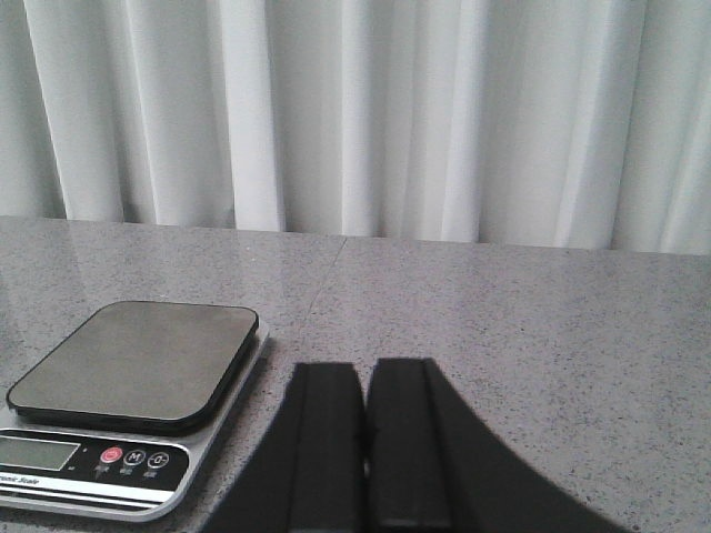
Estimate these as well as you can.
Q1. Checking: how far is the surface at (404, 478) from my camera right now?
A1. ~7.8 cm

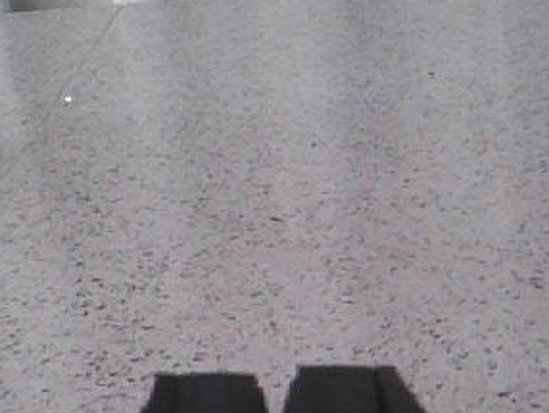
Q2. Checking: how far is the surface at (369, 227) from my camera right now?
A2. ~34.9 cm

